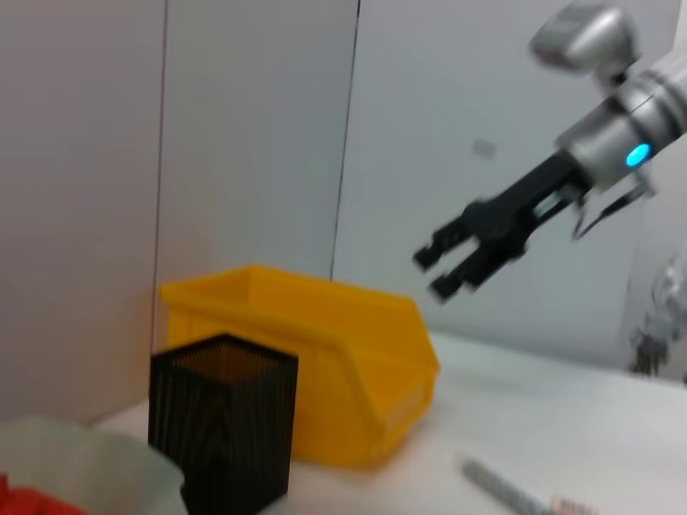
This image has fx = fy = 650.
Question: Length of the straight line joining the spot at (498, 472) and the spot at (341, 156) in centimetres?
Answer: 54.2

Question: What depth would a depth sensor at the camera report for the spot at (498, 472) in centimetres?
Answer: 54.1

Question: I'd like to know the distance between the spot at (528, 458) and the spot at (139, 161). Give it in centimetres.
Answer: 41.8

